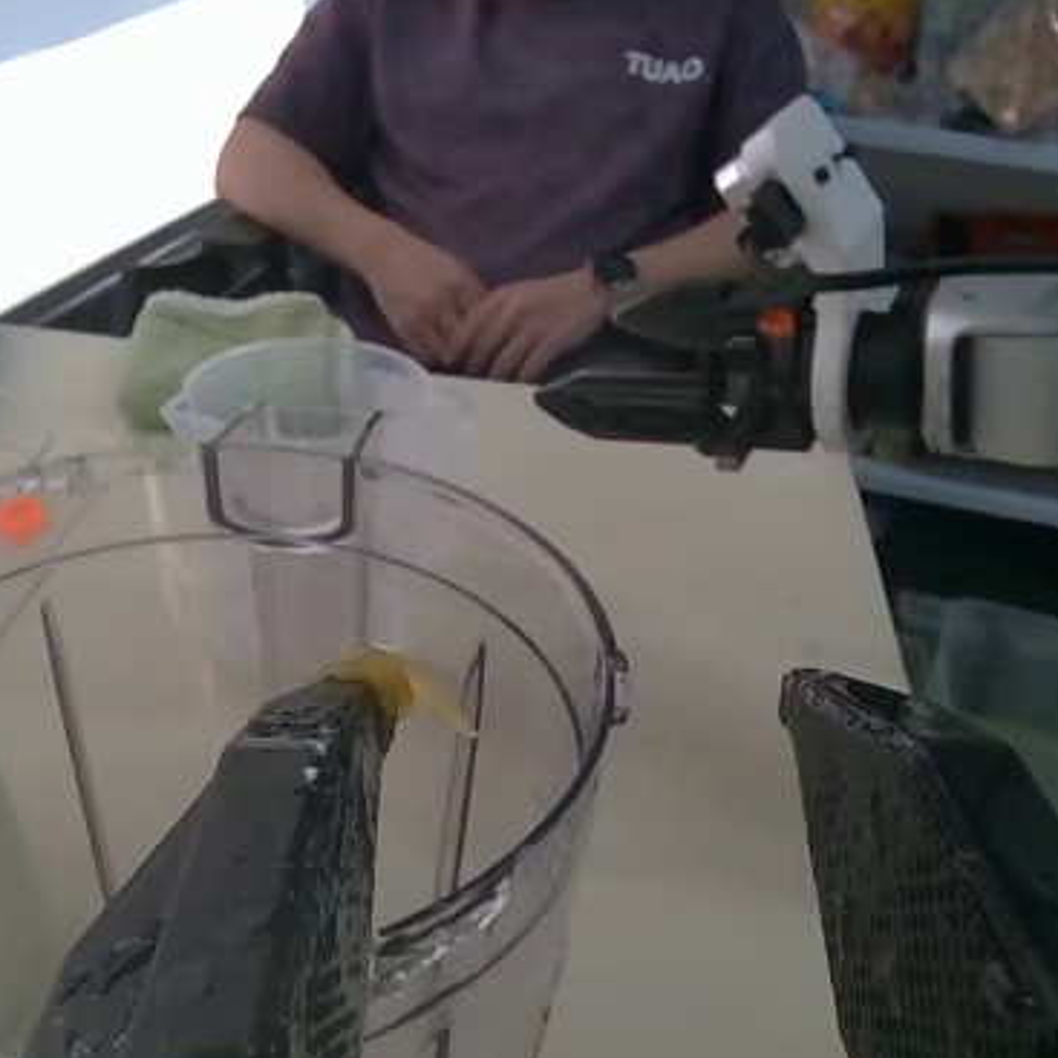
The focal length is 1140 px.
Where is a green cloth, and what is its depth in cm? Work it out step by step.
Position in the image: (185, 327)
Edge pixels: (121, 379), (298, 294)
Size in pixels = sqrt((298 - 121)^2 + (379 - 294)^2) = 196 px
Real size: about 12.3 cm
Distance = focal length * real size / size in pixels = 1140 * 12.3 / 196 = 71.5 cm
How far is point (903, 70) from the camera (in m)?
1.323
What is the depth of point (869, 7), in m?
1.305
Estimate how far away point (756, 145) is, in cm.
40.5
